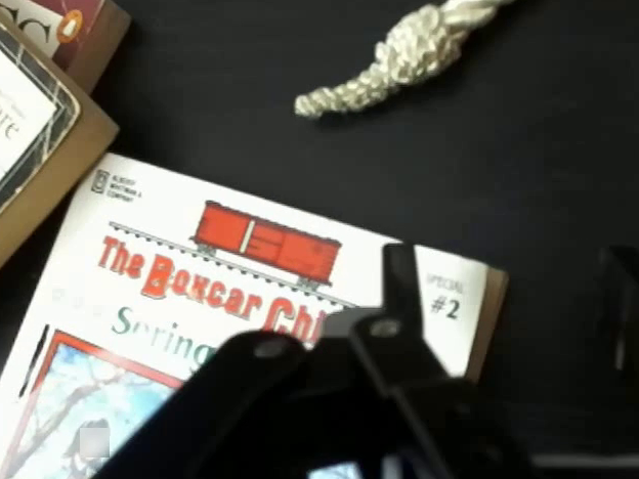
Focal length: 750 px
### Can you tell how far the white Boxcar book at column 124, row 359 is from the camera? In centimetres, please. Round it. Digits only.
23

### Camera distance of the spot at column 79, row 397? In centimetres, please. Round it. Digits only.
23

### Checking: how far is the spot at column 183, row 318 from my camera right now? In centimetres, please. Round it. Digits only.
22

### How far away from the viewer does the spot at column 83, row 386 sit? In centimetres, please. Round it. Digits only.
23

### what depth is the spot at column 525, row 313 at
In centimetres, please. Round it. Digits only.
20

